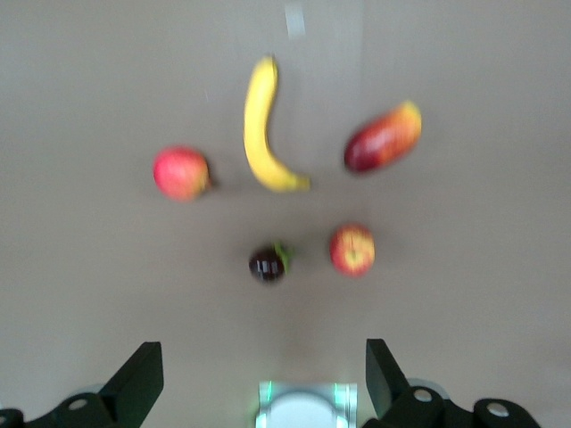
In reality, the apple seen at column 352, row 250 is 6.7 centimeters wide.
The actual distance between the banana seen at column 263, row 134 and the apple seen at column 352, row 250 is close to 21.3 centimeters.
